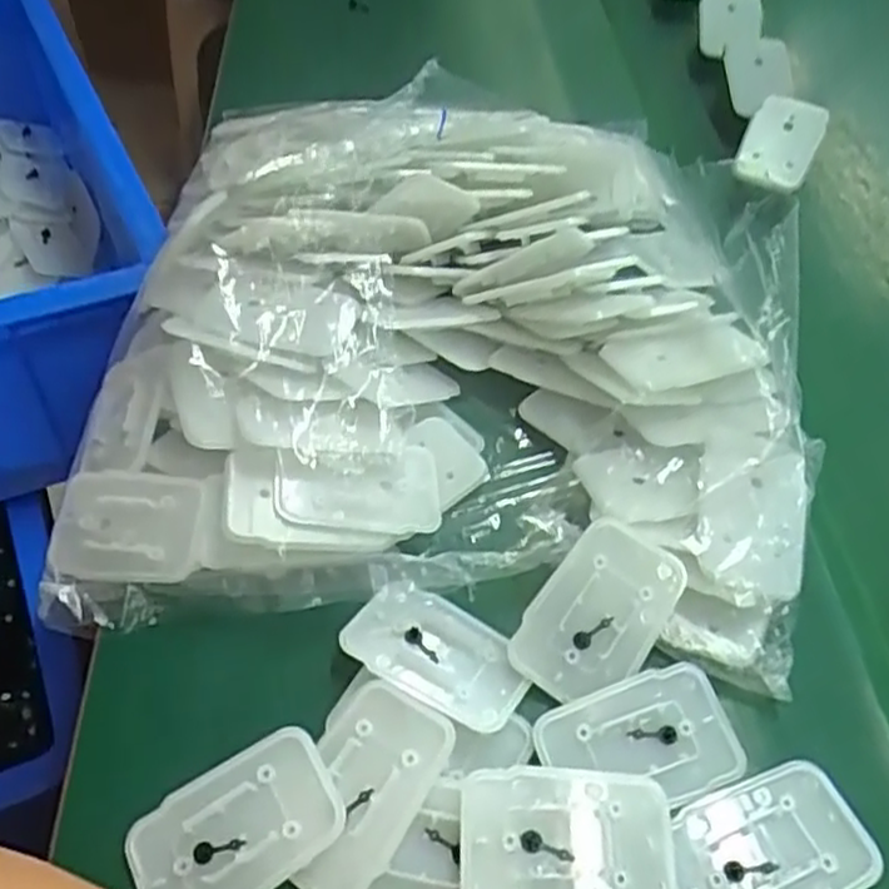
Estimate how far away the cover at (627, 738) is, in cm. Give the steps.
Endpoints: (542, 764), (714, 692)
Actual size ≈ 6.5 cm
Apparent size = √((714 − 542)² + (764 − 692)²) = 186 px
Focal length ≈ 850 px
Depth = focal length × actual size / apparent size = 850 × 6.5 / 186 = 29.7 cm
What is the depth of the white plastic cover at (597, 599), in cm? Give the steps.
Endpoints: (646, 542), (550, 696)
Actual size ≈ 6.8 cm
Apparent size = √((646 − 550)² + (696 − 542)²) = 181 px
Depth = focal length × actual size / apparent size = 850 × 6.8 / 181 = 31.9 cm
